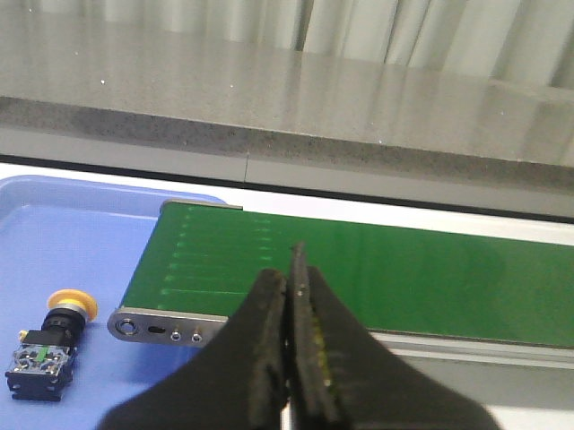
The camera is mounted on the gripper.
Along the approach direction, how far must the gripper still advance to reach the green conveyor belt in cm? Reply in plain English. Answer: About 22.8 centimeters.
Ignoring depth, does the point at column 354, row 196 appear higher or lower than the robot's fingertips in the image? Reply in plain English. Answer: In the image, the point at column 354, row 196 appears higher than the robot's fingertips.
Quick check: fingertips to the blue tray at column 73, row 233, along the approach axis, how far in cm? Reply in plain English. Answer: The blue tray: 32.4 centimeters.
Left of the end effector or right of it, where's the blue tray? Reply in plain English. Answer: It's left for the blue tray.
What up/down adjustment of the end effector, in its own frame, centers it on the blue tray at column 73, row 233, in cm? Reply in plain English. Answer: It's 12.5 centimeters down.
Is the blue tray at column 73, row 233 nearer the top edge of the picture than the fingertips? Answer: Yes.
